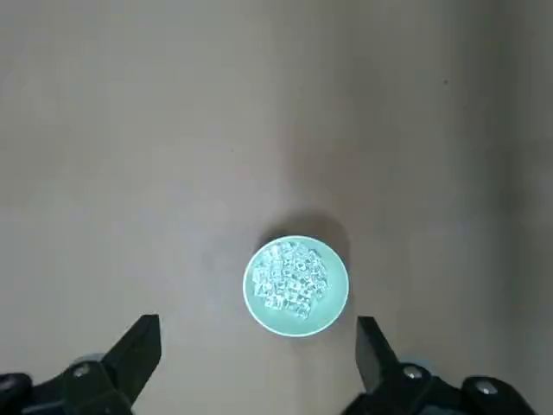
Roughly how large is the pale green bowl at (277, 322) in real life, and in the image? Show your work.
True size: about 13.5 cm
Edges: (243, 286), (348, 286)
Apparent size = 348 - 243 = 105 px
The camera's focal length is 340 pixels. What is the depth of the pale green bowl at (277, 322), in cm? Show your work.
Depth = focal length * true size / apparent size = 340 * 13.5 / 105 = 43.7 cm
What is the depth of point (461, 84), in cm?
44.3
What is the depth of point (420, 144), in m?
0.454
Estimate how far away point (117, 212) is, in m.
0.473
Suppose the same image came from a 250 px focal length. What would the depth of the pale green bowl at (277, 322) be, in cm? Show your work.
Depth = focal length * true size / apparent size = 250 * 13.5 / 105 = 32.1 cm
